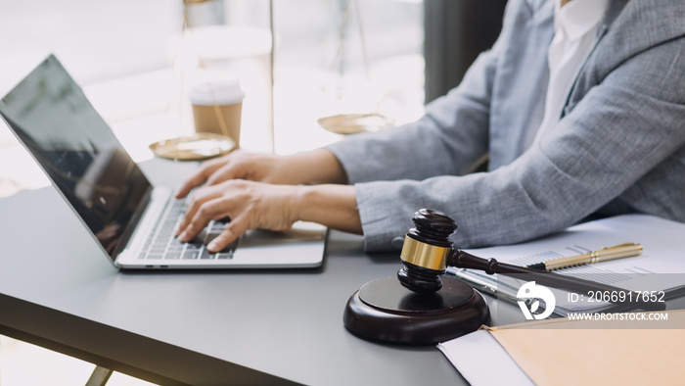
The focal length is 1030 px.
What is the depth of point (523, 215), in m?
1.124
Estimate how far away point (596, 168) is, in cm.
113.5
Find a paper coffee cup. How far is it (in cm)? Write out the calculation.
Pixel: (217, 108)
Opposite edges: (205, 82), (236, 146)
Apparent span = sqrt((236 - 205)^2 + (146 - 82)^2) = 71 px
Real span: about 10.2 cm
Distance from the camera = focal length * real span / apparent span = 1030 * 10.2 / 71 = 148.0 cm
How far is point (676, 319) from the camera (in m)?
0.969
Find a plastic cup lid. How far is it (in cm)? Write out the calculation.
Pixel: (216, 93)
Opposite edges: (188, 95), (242, 91)
Apparent span = sqrt((242 - 188)^2 + (95 - 91)^2) = 54 px
Real span: about 7.8 cm
Distance from the camera = focal length * real span / apparent span = 1030 * 7.8 / 54 = 148.8 cm
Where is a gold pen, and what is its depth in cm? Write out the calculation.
Pixel: (591, 257)
Opposite edges: (526, 266), (641, 247)
Apparent span = sqrt((641 - 526)^2 + (266 - 247)^2) = 117 px
Real span: about 12.1 cm
Distance from the camera = focal length * real span / apparent span = 1030 * 12.1 / 117 = 106.5 cm
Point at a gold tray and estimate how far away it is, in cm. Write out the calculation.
Pixel: (194, 147)
Opposite edges: (150, 149), (235, 144)
Apparent span = sqrt((235 - 150)^2 + (149 - 144)^2) = 85 px
Real span: about 11.4 cm
Distance from the camera = focal length * real span / apparent span = 1030 * 11.4 / 85 = 138.1 cm
